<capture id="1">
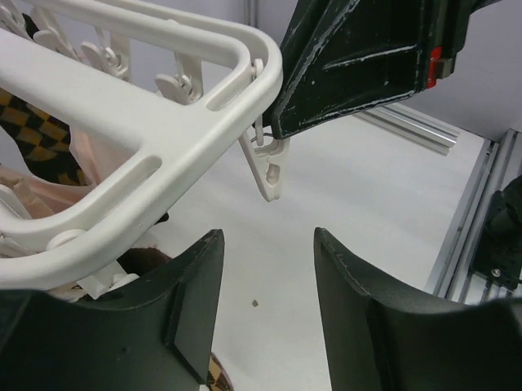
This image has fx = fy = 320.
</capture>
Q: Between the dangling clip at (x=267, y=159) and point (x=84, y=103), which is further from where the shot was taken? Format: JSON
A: {"value": "dangling clip at (x=267, y=159)"}
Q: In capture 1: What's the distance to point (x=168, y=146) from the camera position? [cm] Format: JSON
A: {"value_cm": 10.0}
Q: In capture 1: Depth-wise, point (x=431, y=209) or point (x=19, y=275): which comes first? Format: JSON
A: {"value": "point (x=19, y=275)"}
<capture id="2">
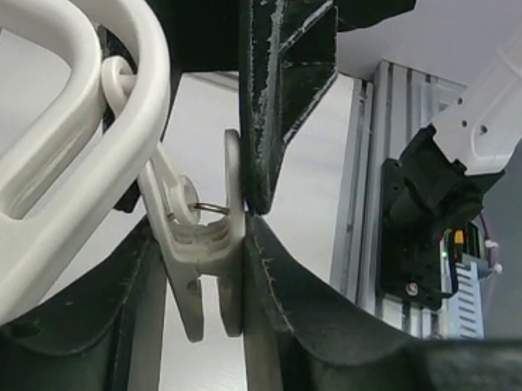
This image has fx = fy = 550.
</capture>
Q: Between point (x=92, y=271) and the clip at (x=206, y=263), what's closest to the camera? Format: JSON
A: {"value": "point (x=92, y=271)"}
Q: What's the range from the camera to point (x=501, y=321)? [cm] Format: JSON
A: {"value_cm": 63.8}
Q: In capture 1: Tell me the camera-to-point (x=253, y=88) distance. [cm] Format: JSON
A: {"value_cm": 11.6}
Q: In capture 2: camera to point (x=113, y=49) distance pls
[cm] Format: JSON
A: {"value_cm": 11.8}
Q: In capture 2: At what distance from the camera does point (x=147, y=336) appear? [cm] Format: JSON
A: {"value_cm": 10.4}
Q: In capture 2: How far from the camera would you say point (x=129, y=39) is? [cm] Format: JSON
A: {"value_cm": 10.6}
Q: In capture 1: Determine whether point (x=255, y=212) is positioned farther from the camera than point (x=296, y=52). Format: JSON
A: {"value": true}
